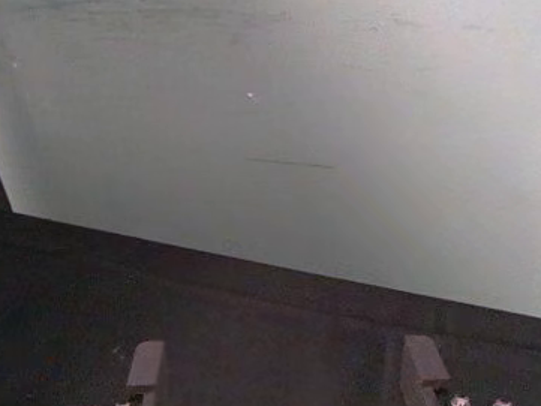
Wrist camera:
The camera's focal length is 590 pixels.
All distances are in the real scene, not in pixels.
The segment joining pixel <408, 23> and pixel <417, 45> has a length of 1.0 inches.
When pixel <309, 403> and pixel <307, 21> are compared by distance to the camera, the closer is pixel <309, 403>.
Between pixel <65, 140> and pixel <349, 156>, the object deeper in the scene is pixel <65, 140>.
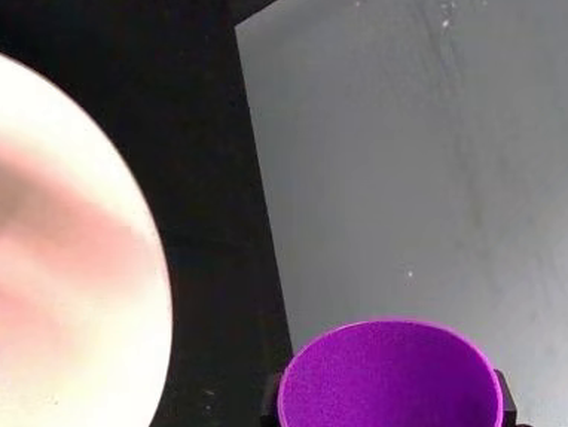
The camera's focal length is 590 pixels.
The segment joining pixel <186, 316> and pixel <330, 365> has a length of 8.6 inches.
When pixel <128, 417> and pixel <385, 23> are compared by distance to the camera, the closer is pixel <128, 417>.
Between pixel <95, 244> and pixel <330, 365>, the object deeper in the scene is pixel <95, 244>.
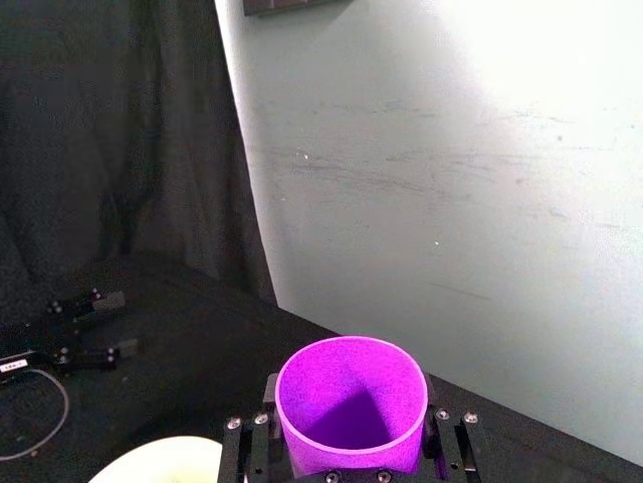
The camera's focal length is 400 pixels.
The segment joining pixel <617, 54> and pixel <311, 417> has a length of 23.5 inches.
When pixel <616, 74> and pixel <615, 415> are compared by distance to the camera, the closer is pixel <616, 74>.
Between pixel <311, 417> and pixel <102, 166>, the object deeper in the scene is pixel <102, 166>.
